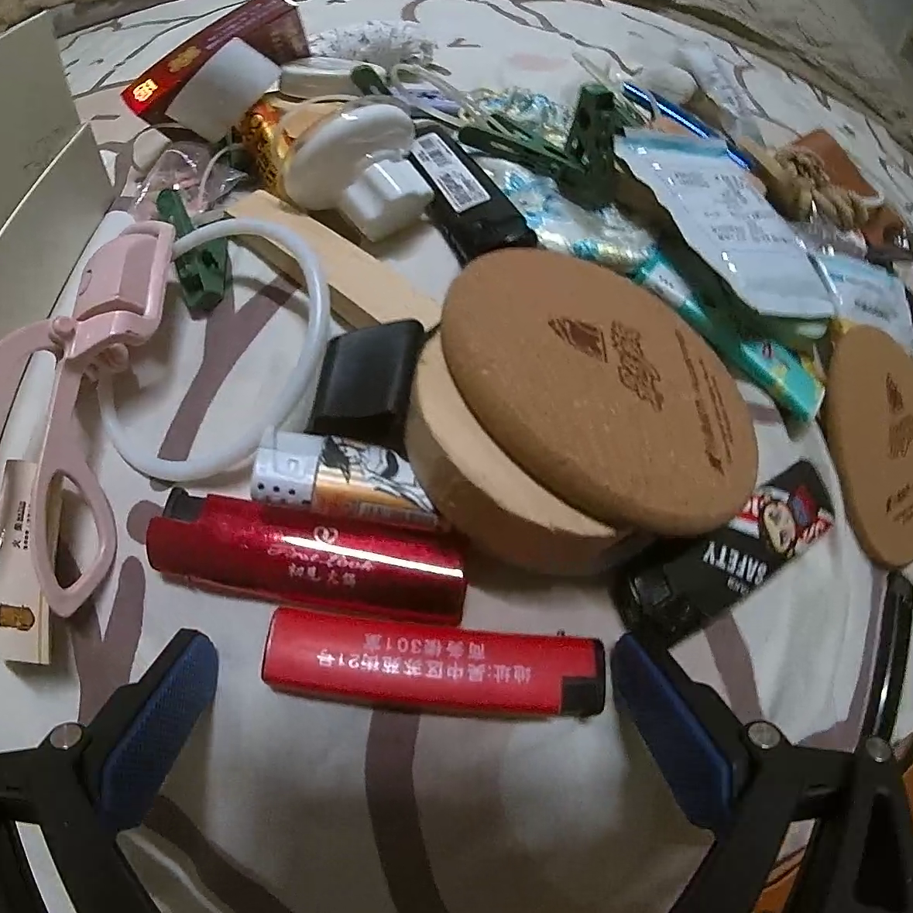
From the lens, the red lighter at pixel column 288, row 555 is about 4.3 inches away.
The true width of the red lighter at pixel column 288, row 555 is 0.9 inches.
